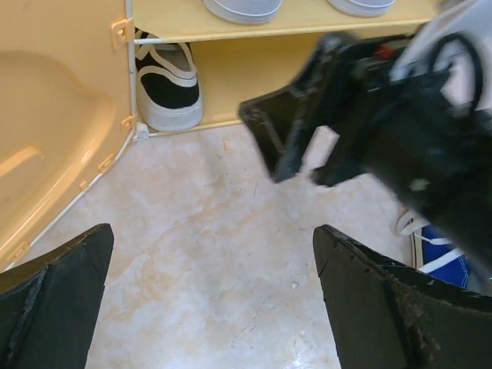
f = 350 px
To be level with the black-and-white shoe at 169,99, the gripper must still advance 24.0 cm.
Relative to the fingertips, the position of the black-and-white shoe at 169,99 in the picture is higher.
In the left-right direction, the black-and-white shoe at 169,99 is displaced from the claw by 4.9 cm left.
